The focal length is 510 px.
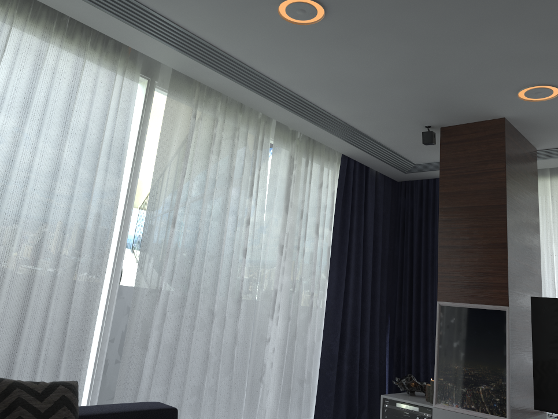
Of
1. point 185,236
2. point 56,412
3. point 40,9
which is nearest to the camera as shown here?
point 56,412

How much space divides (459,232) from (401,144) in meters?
1.10

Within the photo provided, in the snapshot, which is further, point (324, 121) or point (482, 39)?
point (324, 121)

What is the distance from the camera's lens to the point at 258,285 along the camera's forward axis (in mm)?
4088

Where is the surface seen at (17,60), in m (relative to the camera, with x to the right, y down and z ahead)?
(-1.47, -0.84, 2.81)

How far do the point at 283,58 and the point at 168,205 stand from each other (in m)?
1.24

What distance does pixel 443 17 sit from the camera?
2537mm

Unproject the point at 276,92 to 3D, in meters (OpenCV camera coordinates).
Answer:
(-0.02, -0.85, 3.69)

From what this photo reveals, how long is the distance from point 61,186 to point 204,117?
1.20 metres

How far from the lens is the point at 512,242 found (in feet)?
11.8

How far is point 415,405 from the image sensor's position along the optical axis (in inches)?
148

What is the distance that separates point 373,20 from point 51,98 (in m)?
1.90

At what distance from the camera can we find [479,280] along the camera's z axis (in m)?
3.61

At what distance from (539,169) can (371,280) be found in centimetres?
198

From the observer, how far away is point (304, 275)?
180 inches

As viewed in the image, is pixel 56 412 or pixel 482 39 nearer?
pixel 56 412

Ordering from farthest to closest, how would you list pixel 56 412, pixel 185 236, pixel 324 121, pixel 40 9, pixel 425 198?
pixel 425 198
pixel 324 121
pixel 185 236
pixel 40 9
pixel 56 412

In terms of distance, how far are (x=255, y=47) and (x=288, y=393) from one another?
9.07ft

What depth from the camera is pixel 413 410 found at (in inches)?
148

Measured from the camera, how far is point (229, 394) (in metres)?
3.79

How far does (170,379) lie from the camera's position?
11.2 ft

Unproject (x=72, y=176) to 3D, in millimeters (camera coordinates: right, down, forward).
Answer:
(-1219, -198, 3017)
